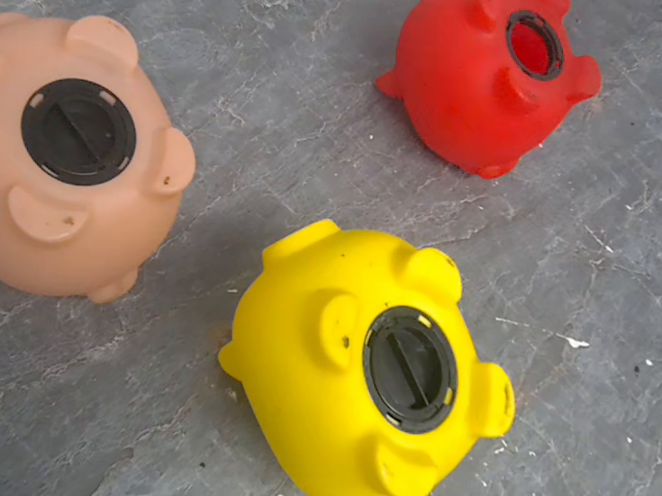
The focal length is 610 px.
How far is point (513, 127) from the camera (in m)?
0.359
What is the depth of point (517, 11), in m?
0.362
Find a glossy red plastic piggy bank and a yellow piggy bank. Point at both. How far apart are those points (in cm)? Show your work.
Glossy red plastic piggy bank: at (487, 78), depth: about 34.9 cm
Yellow piggy bank: at (349, 356), depth: about 22.3 cm
Offset across the image: about 15.4 cm
Depth offset = 34.9 - 22.3 = 12.6 cm
Total distance = sqrt(offset across the image^2 + depth offset^2) = sqrt(15.4^2 + 12.6^2) = 19.9 cm
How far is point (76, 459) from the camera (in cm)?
27.4
